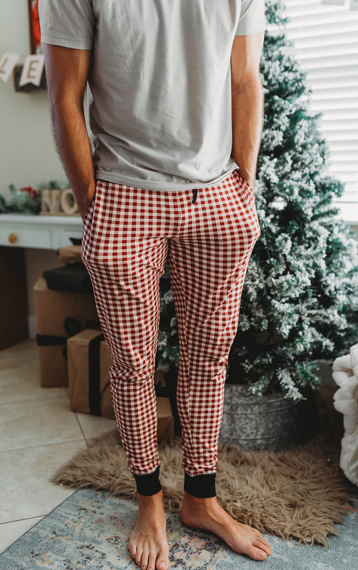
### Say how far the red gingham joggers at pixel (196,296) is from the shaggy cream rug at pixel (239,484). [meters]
0.70 m

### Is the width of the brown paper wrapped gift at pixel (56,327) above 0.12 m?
yes

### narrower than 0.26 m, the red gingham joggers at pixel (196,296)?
no

